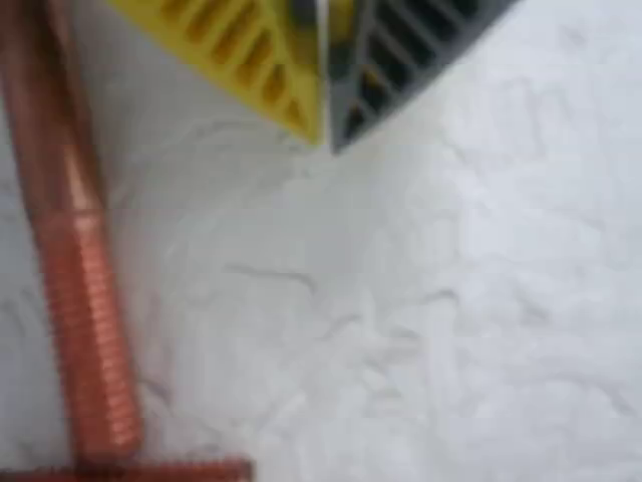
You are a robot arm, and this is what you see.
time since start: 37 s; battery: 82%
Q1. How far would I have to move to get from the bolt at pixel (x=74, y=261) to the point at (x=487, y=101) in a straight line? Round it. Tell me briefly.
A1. Somewhere around 13 cm.

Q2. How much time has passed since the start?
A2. 37 s

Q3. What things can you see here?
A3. Two copper-coloured threaded rods that look like bolts, a yellow and a grey gripper finger, and a white, slightly wrinkled surface.

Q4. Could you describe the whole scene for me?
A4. The view looks onto a white, uneven surface with faint creases. Reddish, copper-coloured threaded pieces lie along the left side and at the bottom left corner, while a yellow and a grey ribbed finger reach in from the top. The picture is somewhat blurry.

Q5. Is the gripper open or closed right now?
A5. Closed, or very nearly so

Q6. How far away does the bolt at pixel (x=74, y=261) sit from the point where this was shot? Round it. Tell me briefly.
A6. Somewhere near 13 cm.

